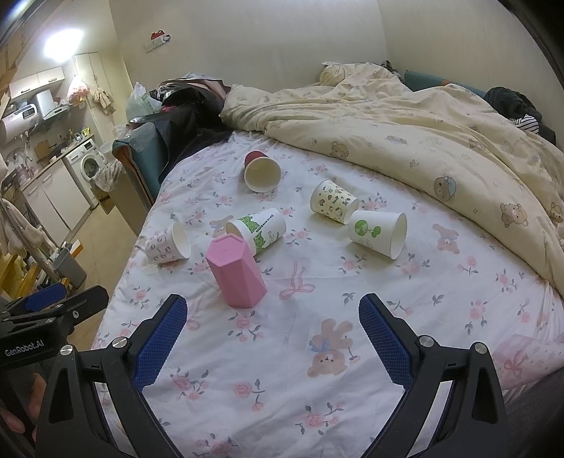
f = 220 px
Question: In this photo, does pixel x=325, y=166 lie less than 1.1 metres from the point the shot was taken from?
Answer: Yep.

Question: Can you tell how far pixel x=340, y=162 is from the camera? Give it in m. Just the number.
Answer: 0.542

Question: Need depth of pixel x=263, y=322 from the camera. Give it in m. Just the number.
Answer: 0.272

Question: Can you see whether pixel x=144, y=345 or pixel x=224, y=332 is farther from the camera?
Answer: pixel x=224, y=332

